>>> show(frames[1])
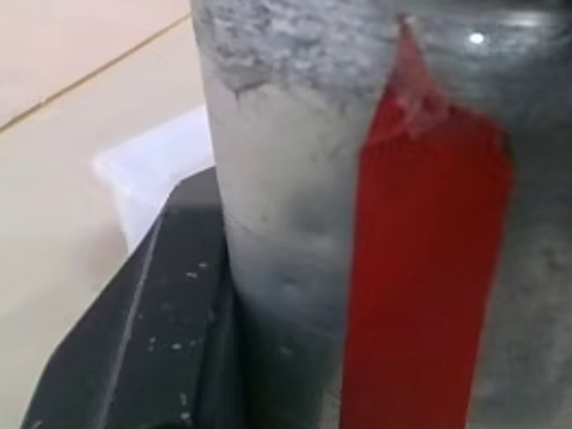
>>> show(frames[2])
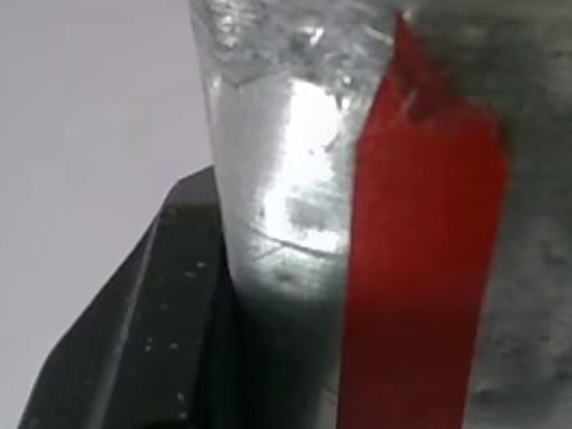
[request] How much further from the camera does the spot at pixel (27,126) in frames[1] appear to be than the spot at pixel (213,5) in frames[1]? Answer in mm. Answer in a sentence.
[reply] The additional distance from the camera to the spot at pixel (27,126) in frames[1], beyond the spot at pixel (213,5) in frames[1], is 250 mm.
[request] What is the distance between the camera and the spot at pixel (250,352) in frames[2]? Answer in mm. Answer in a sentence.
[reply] The camera sees the spot at pixel (250,352) in frames[2] at a depth of 73 mm.
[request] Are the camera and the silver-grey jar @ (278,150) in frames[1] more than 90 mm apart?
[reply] no
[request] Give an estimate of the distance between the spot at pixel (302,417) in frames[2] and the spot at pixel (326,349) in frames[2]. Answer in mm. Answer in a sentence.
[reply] The spot at pixel (302,417) in frames[2] and the spot at pixel (326,349) in frames[2] sit about 8 mm from each other.
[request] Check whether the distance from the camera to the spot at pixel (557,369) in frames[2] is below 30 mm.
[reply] no
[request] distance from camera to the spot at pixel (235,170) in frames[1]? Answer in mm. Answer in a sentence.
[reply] The camera sees the spot at pixel (235,170) in frames[1] at a depth of 62 mm.
